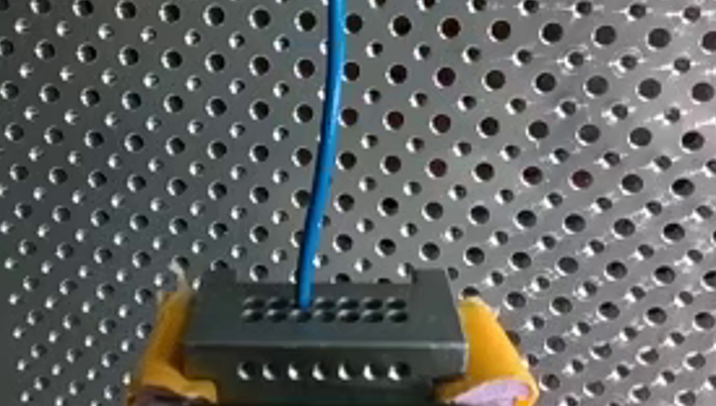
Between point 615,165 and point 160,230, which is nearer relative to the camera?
point 615,165

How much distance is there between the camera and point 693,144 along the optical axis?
334 mm

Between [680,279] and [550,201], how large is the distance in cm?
6.5

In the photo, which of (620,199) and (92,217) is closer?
(620,199)

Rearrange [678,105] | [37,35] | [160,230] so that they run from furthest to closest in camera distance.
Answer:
1. [160,230]
2. [37,35]
3. [678,105]

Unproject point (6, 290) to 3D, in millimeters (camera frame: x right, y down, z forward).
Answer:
(-183, 45, 399)

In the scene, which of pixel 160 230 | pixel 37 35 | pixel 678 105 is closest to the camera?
pixel 678 105

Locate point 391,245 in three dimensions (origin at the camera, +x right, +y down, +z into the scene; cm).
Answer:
(1.6, 2.0, 36.9)

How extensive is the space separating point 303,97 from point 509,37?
90mm

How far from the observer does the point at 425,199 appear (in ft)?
1.15

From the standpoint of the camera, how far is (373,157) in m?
0.35

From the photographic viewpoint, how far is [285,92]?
0.35m

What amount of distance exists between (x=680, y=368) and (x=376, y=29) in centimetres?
20.4

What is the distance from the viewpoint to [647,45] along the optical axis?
31.7 cm

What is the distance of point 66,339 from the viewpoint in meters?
0.41

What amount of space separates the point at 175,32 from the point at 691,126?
219 millimetres

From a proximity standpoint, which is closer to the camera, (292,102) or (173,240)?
(292,102)

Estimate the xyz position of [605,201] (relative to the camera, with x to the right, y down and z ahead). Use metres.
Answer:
(0.107, -0.001, 0.346)

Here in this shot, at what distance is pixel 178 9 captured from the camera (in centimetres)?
34.1

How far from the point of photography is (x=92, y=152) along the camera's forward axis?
36.5cm

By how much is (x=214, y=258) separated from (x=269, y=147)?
6.5 centimetres

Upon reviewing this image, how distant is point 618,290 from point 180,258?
0.20m

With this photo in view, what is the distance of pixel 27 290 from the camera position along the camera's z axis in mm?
398
